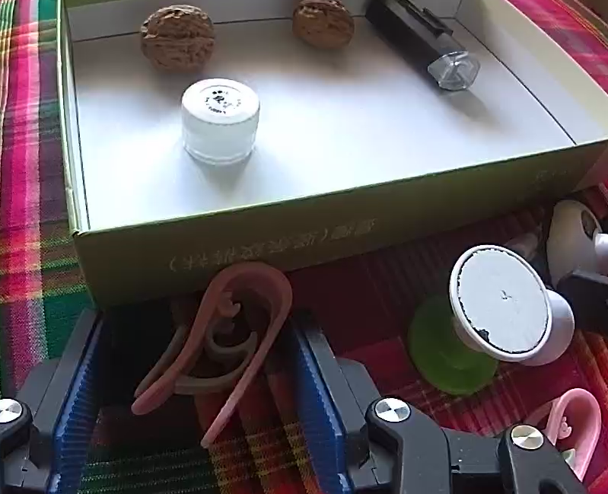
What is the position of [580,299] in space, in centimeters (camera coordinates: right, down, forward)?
(9.4, 1.9, 13.7)

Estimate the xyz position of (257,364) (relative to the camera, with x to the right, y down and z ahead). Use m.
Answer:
(-0.011, 0.029, 0.114)

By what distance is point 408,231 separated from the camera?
148mm

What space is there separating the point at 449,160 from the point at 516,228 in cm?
4.0

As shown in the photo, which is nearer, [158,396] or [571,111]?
[158,396]

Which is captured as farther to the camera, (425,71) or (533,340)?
(425,71)

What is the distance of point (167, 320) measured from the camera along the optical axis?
127 mm

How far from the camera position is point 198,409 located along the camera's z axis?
0.116 metres

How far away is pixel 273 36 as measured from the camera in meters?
0.213

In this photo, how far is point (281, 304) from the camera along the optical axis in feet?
0.389

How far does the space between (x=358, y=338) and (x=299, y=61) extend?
0.132 metres

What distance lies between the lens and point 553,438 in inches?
4.40

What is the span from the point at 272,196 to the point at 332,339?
0.052m

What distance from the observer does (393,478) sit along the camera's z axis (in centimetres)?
7.1

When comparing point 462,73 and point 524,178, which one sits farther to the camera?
point 462,73

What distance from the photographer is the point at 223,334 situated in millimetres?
121

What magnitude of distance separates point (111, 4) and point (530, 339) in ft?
0.685

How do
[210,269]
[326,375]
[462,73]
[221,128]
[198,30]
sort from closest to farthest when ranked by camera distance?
[326,375], [210,269], [221,128], [198,30], [462,73]

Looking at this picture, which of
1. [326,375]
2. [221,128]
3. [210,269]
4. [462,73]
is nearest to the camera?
[326,375]

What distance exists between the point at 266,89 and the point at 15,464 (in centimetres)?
16.7

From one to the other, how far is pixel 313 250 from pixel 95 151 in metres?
0.085

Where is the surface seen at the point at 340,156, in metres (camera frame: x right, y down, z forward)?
(0.014, -0.034, 0.175)

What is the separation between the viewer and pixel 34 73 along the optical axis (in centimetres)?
17.3
